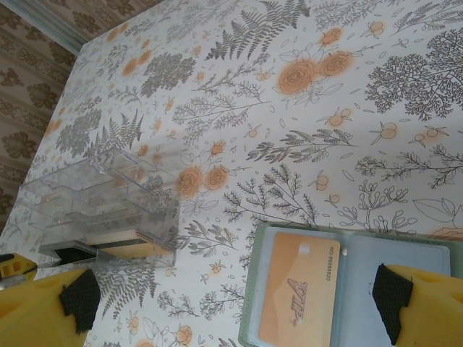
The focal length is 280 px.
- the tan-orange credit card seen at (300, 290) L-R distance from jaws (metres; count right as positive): 0.051
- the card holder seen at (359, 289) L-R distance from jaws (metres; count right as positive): 0.089
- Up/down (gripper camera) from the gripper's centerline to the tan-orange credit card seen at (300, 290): down
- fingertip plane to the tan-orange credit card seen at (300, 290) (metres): 0.089
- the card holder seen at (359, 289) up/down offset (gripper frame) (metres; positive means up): -0.087
